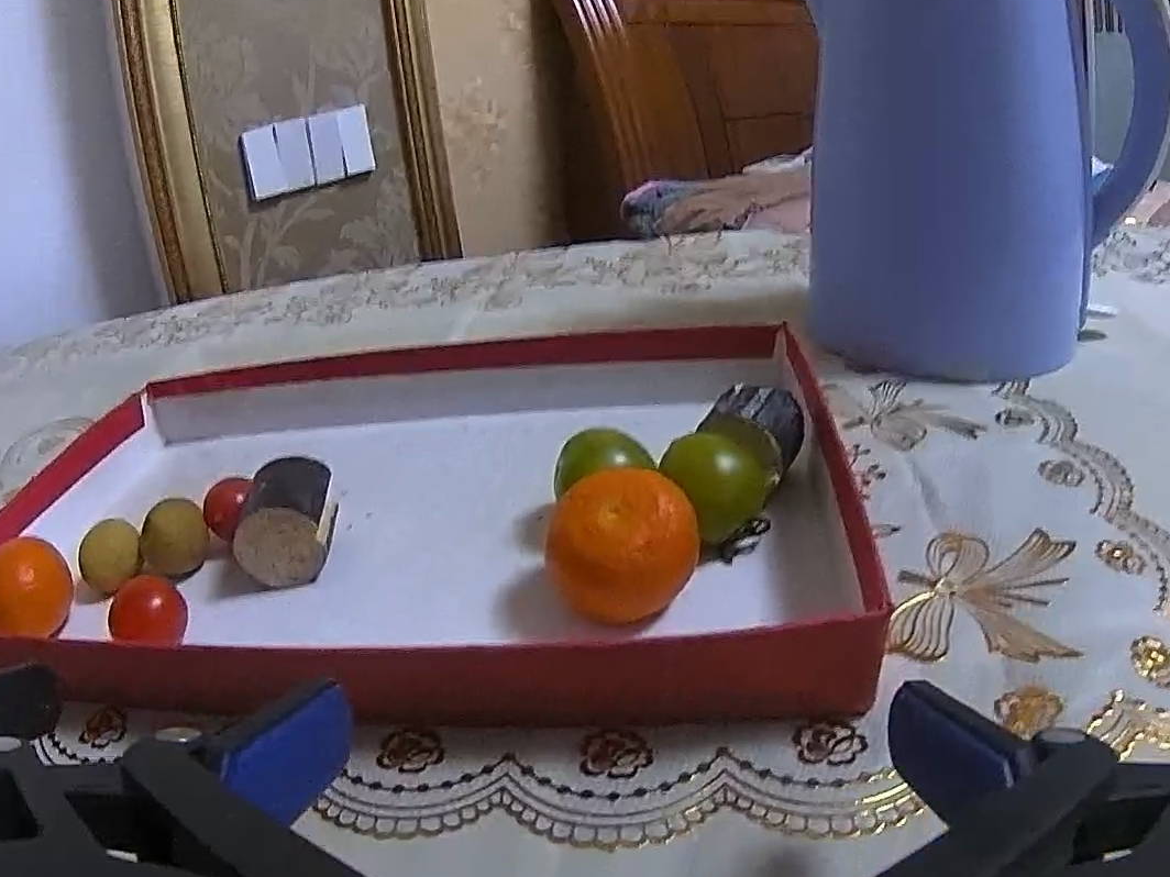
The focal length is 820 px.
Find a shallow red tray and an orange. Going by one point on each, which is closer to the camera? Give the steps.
Shallow red tray: pixel (431, 611), depth ≈ 25.0 cm
Orange: pixel (620, 541), depth ≈ 22.1 cm
Comparison: 22.1 < 25.0
Answer: orange
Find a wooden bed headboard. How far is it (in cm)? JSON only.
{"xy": [694, 60], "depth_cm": 125.4}
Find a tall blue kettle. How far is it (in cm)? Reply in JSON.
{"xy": [962, 209], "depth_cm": 33.5}
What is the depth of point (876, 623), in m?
0.179
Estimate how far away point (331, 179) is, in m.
0.973
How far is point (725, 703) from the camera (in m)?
0.193
